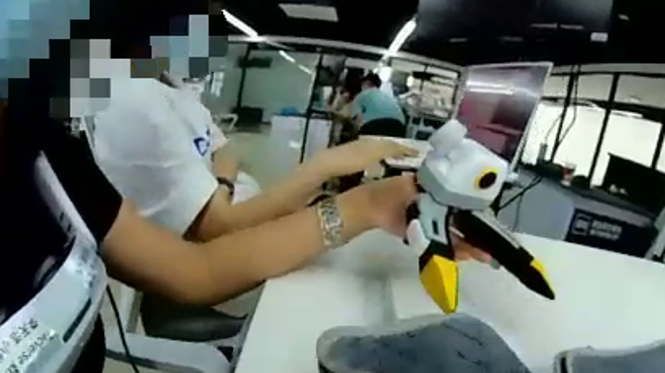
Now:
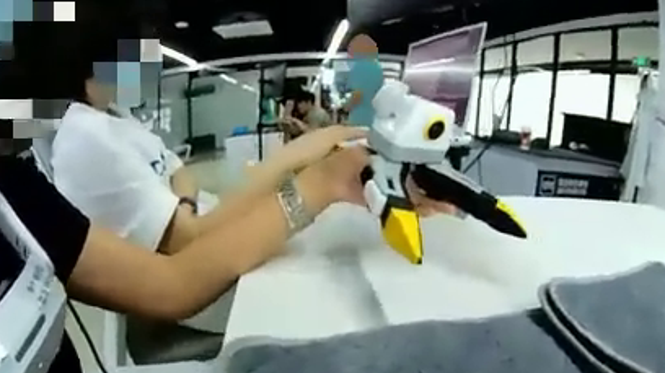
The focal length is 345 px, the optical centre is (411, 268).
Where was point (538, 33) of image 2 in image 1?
[599, 69]
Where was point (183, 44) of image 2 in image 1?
[247, 14]
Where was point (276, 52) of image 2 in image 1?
[338, 40]
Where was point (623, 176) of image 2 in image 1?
[656, 229]
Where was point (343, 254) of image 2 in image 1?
[372, 276]
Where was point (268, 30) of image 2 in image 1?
[333, 17]
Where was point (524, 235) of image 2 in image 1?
[552, 296]
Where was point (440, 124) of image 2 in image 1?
[493, 175]
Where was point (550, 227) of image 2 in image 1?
[578, 284]
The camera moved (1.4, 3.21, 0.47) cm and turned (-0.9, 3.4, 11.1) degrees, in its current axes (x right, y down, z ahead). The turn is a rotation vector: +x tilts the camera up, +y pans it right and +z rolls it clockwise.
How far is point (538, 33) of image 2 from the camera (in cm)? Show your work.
In image 1: (599, 69)
Lens distortion: too large to triangulate
Depth ~ 363.5 cm
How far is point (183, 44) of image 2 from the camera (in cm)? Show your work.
In image 1: (247, 14)
Lens distortion: too large to triangulate
Depth ~ 375.3 cm
